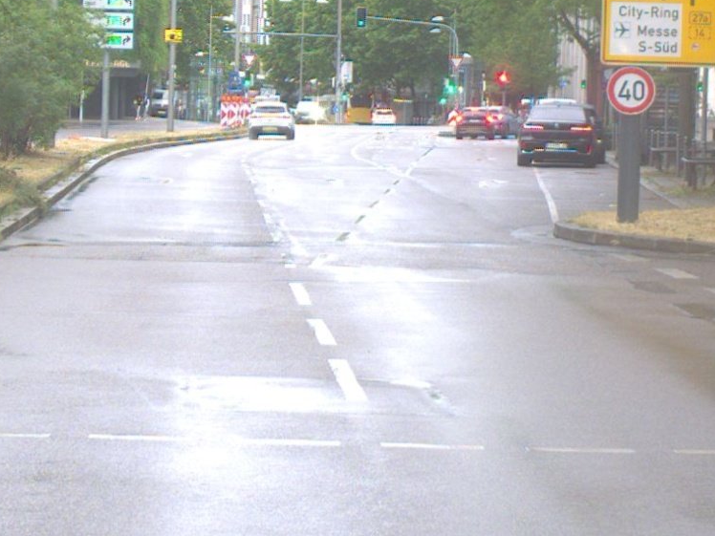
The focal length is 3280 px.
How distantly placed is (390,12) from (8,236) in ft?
22.1

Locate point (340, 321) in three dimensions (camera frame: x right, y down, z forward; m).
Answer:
(-0.13, 0.41, 25.21)

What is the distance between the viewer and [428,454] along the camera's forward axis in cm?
1561

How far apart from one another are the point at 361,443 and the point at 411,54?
25.5 meters

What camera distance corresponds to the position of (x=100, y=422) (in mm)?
16584

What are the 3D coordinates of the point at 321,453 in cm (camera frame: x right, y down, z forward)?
(-17, 86, 1535)

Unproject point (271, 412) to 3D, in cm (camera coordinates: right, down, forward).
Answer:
(-46, 76, 1745)

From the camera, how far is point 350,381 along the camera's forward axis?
19.5 meters

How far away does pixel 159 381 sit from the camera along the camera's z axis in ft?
63.2

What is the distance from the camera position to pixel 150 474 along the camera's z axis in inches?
563

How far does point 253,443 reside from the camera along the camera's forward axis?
15825 millimetres

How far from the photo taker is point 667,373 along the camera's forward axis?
21.0 m

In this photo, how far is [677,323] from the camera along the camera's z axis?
86.7 feet

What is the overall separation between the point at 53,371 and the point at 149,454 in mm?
4756

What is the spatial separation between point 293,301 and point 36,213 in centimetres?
1566

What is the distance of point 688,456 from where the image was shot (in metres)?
15.6
